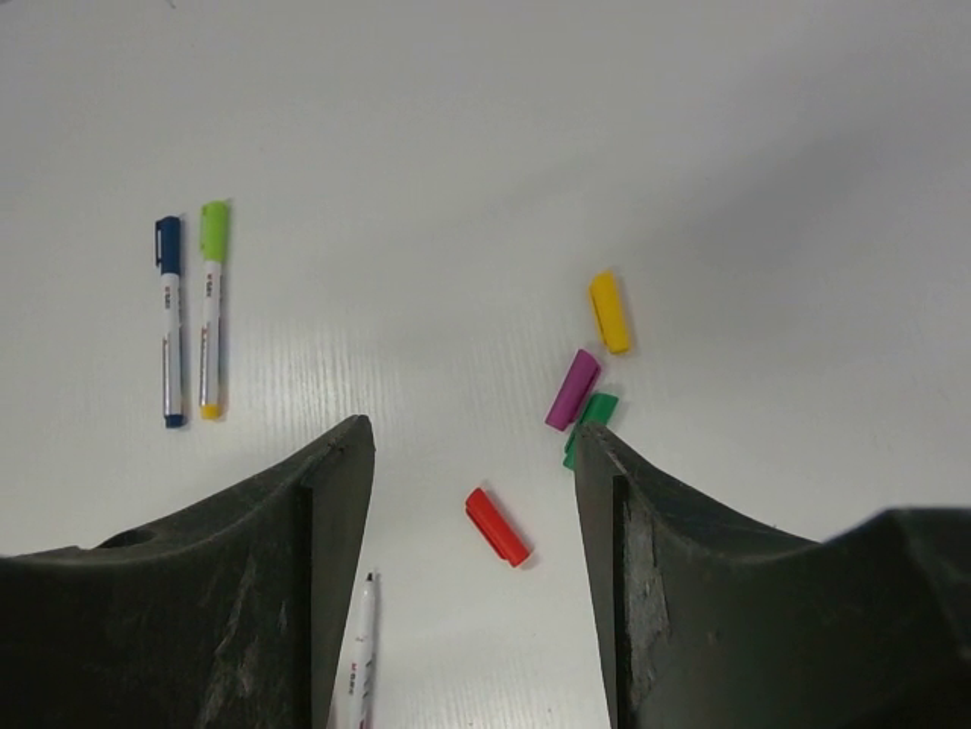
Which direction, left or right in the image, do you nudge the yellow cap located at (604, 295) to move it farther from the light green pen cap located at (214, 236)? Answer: right
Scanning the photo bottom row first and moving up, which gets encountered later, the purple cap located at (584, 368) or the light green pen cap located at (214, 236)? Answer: the light green pen cap
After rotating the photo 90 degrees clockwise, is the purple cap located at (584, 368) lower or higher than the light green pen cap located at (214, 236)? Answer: lower
